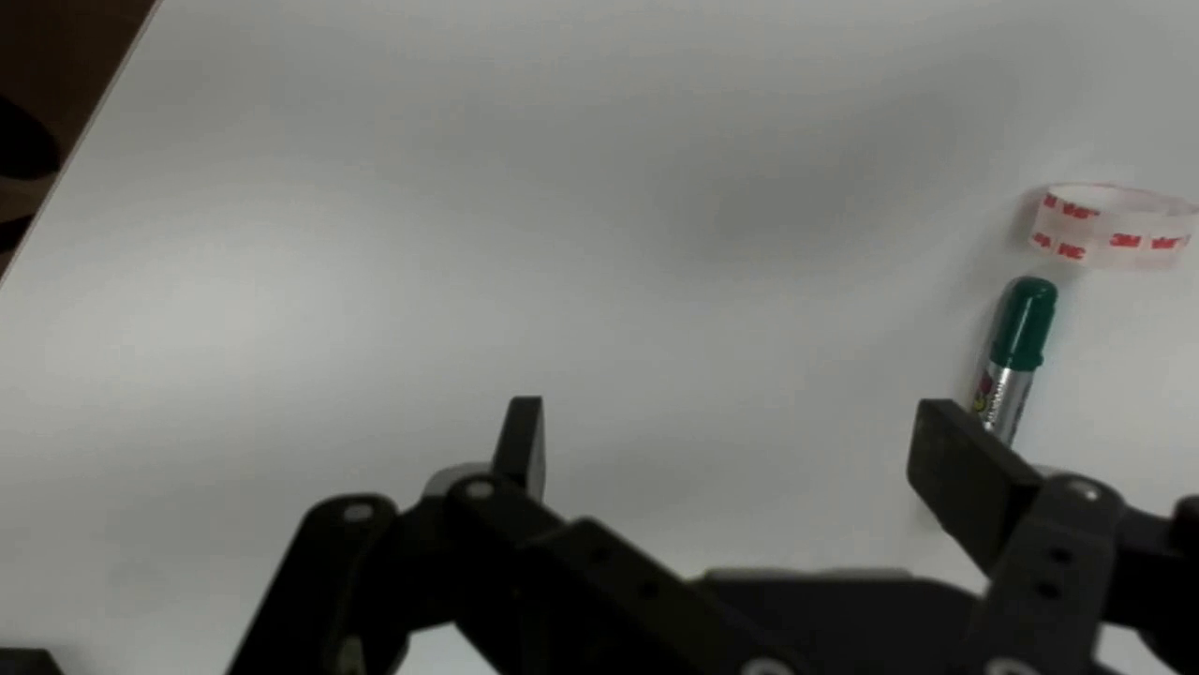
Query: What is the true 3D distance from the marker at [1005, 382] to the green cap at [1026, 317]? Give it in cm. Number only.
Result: 2.8
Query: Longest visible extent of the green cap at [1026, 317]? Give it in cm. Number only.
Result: 3.6
